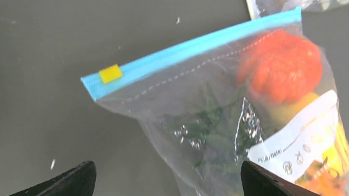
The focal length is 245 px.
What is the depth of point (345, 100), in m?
0.350
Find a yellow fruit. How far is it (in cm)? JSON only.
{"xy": [295, 109], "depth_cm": 21.2}
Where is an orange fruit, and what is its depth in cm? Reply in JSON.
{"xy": [280, 65], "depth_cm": 22.4}
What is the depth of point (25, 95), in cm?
20.4
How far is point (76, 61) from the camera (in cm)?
21.7
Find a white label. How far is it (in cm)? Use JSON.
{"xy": [292, 144], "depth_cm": 18.8}
